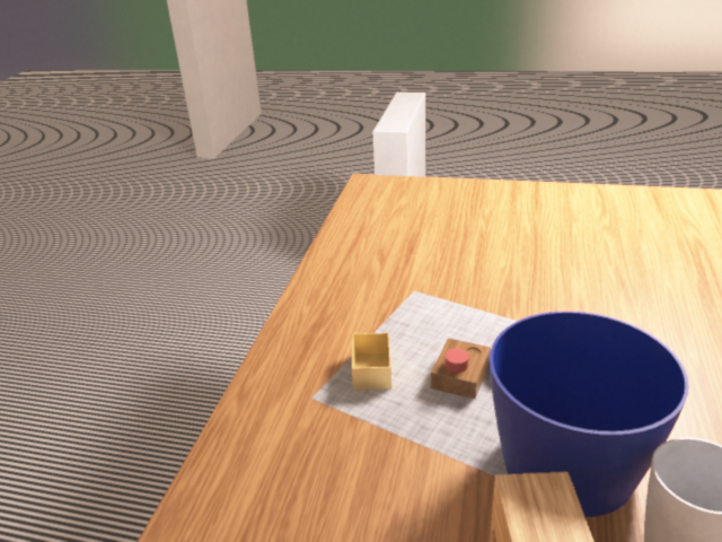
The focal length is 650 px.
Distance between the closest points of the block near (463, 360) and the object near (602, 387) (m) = 0.072
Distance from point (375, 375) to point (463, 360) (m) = 0.132
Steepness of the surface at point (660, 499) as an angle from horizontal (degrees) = 87
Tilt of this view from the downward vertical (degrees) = 58
